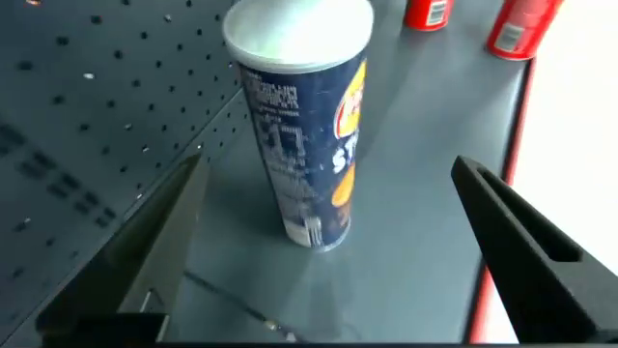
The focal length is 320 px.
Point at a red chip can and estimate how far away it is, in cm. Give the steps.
Location: (428, 19)
Opposite edges: (405, 15), (448, 15)
Apparent span = 448 - 405 = 43 px
Actual span ≈ 6.4 cm
Distance from the camera = focal length × actual span / apparent span = 320 × 6.4 / 43 = 47.6 cm
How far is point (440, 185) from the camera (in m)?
0.331
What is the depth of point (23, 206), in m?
0.215
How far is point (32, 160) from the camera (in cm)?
21.1
